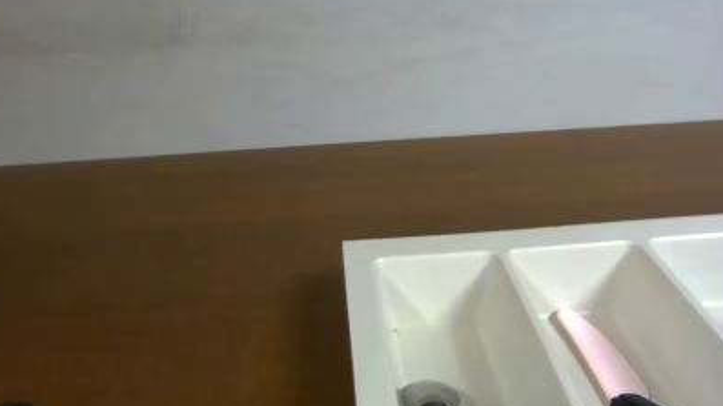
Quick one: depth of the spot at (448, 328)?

36.0 cm

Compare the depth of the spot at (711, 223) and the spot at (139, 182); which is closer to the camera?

the spot at (711, 223)

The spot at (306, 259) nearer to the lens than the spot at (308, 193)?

yes

